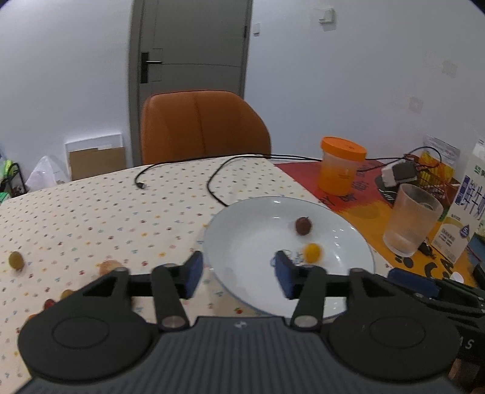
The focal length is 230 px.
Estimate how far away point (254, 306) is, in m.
0.18
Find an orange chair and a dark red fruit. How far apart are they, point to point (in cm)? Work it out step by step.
Orange chair: pixel (203, 127), depth ~ 70.0 cm
Dark red fruit: pixel (303, 225), depth ~ 30.9 cm
Offset in the image plane ~ 34.6 cm
Depth offset = 70.0 - 30.9 = 39.1 cm
Total distance = sqrt(offset in the image plane**2 + depth offset**2) = sqrt(34.6**2 + 39.1**2) = 52.2 cm
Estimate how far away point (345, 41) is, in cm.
73.6
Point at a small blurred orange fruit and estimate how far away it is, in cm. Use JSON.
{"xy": [312, 252], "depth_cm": 26.6}
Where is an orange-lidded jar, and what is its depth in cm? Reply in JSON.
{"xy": [341, 165], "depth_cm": 42.1}
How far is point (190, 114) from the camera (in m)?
0.65
